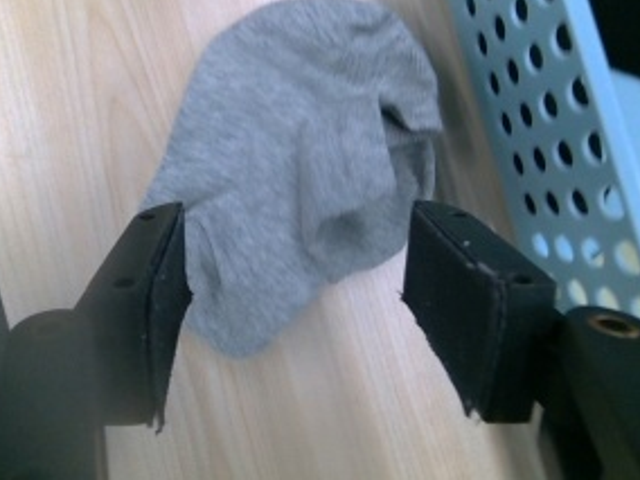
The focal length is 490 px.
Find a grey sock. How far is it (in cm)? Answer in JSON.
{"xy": [307, 181], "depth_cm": 19.4}
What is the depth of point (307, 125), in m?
0.196
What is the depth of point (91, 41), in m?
0.208
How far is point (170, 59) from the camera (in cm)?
20.6
